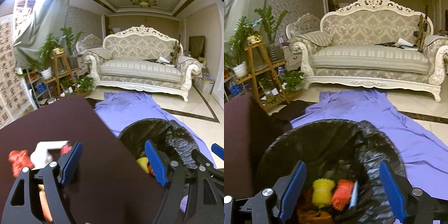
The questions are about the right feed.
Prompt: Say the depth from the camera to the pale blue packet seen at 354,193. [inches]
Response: Somewhere near 10.9 inches.

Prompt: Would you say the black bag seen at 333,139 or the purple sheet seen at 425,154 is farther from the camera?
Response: That would be the purple sheet.

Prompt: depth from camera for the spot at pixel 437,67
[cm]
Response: About 112.5 centimetres.

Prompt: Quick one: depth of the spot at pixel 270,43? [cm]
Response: 128.2 centimetres.

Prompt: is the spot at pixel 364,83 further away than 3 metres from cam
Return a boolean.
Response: false

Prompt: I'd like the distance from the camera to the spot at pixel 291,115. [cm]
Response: About 137.8 centimetres.

